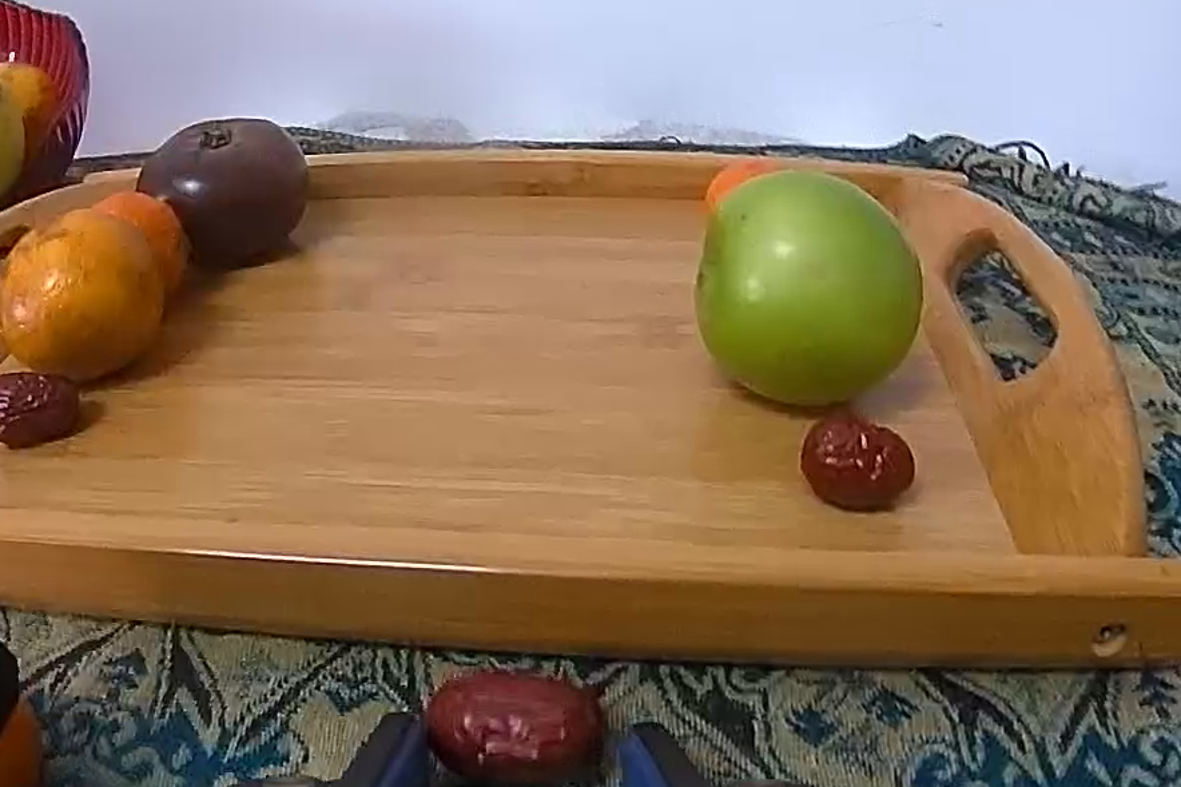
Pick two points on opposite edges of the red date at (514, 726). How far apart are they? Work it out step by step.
True size ≈ 2.0 cm
Endpoints: (509, 785), (519, 671)
Size in pixels = sqrt((519 - 509)^2 + (785 - 671)^2) = 114 px
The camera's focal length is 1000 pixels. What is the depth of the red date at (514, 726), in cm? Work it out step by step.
Distance from the camera = focal length * true size / size in pixels = 1000 * 2.0 / 114 = 17.5 cm
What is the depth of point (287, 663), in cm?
19.9
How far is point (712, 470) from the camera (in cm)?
23.4
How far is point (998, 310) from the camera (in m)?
0.316
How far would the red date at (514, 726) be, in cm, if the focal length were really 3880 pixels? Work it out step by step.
Distance from the camera = focal length * true size / size in pixels = 3880 * 2.0 / 114 = 68.1 cm
